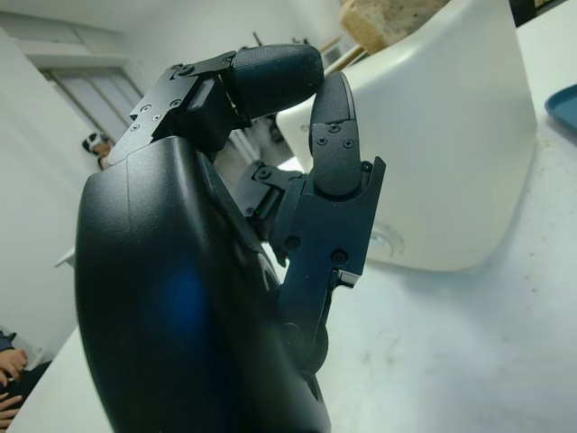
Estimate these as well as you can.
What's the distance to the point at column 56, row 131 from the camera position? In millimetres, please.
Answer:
About 1819 millimetres.
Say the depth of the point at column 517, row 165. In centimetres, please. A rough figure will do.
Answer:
Around 20 centimetres.
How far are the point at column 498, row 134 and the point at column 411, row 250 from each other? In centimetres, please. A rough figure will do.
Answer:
It comes to 10 centimetres.
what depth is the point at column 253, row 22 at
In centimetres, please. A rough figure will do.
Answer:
251 centimetres.
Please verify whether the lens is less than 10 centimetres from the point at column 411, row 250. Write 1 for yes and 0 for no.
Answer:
0
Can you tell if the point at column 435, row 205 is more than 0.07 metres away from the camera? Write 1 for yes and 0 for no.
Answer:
1
